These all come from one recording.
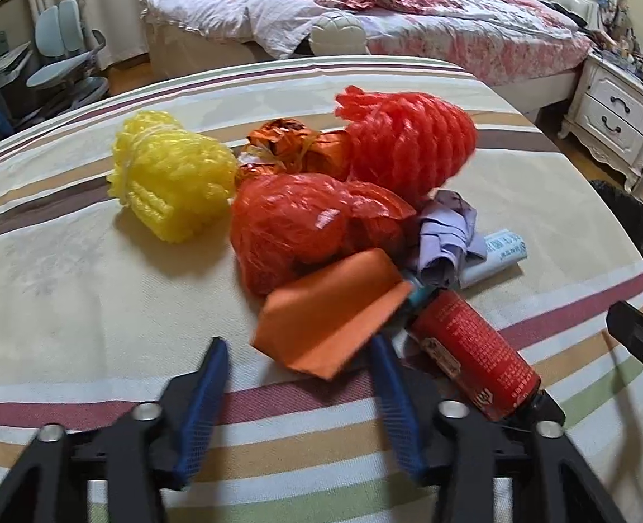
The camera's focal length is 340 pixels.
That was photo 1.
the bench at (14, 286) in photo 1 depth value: 0.135 m
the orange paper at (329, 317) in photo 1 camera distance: 0.112 m
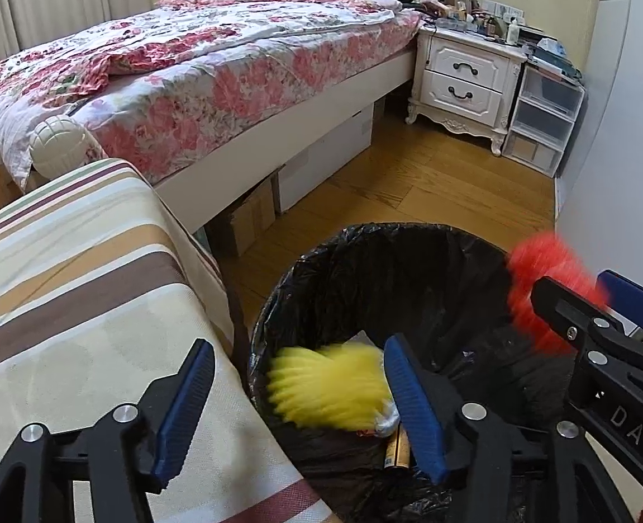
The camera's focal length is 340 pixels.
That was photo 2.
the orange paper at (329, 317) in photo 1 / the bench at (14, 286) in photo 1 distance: 0.177 m
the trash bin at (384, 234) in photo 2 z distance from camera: 0.301 m
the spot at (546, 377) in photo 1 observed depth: 0.115 m
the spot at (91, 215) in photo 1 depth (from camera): 0.168 m
